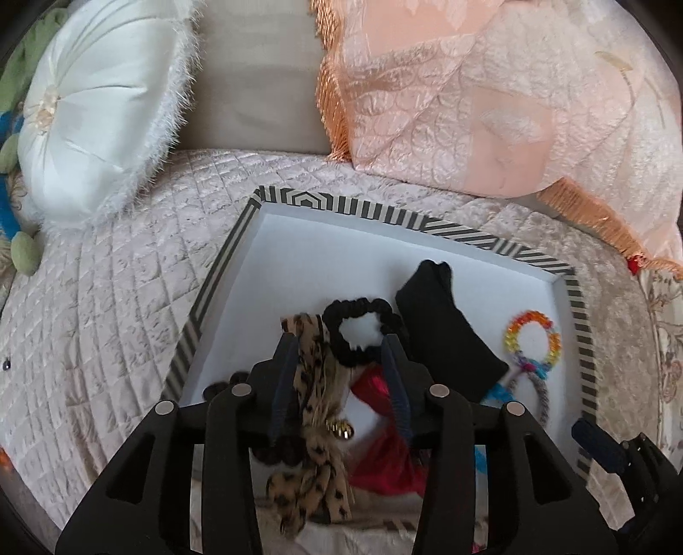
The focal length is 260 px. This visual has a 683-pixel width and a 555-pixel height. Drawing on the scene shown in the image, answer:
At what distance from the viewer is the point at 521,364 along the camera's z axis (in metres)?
0.18

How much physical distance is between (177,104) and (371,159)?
230mm

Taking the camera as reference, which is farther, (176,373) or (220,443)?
(176,373)

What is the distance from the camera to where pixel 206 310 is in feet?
0.54

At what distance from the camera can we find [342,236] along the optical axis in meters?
0.23

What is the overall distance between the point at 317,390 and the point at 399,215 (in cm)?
15.0

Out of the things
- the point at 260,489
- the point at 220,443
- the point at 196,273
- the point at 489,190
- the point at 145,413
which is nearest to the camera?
the point at 220,443

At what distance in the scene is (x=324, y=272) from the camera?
212 millimetres

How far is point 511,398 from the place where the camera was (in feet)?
0.50

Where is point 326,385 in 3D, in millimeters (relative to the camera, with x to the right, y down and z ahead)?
(-7, 63, 148)

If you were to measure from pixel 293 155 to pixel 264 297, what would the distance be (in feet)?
0.73

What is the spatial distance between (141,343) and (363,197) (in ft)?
0.85

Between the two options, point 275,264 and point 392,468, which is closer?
point 392,468

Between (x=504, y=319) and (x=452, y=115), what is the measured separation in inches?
8.74

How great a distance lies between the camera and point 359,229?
23.3 centimetres

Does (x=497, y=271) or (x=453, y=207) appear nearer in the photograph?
(x=497, y=271)

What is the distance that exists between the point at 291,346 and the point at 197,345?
0.306ft

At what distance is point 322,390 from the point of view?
0.479ft

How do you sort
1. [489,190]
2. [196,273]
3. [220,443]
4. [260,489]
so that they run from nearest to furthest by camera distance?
1. [220,443]
2. [260,489]
3. [196,273]
4. [489,190]

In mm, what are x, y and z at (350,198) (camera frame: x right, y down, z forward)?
(10, -67, 209)

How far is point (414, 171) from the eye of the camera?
0.926 feet

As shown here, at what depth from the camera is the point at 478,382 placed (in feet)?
0.49

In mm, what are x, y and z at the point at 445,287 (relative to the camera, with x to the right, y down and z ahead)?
(68, 4, 159)
